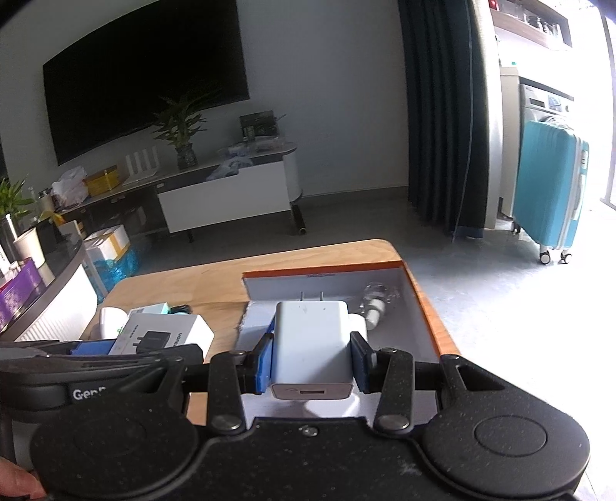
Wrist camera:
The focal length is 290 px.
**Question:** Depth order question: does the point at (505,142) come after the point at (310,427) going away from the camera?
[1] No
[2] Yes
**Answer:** 2

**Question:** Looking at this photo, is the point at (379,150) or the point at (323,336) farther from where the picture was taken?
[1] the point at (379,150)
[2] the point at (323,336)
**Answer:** 1

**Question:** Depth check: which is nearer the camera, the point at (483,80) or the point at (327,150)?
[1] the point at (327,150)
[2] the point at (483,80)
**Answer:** 2

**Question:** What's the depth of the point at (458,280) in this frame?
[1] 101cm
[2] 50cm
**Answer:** 1

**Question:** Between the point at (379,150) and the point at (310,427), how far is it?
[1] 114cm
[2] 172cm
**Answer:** 2

